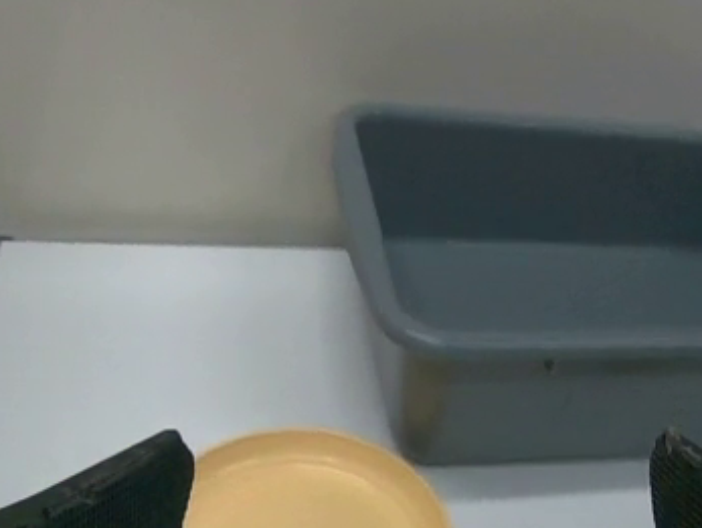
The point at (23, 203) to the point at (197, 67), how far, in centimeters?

~21.7 centimeters

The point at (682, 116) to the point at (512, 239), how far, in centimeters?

~22.1 centimeters

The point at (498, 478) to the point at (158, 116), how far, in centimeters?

~45.0 centimeters

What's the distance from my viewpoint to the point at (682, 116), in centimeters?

~82.6 centimeters

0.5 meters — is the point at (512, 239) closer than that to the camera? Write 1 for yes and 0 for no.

0

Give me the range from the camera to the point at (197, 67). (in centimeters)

~74.8 centimeters

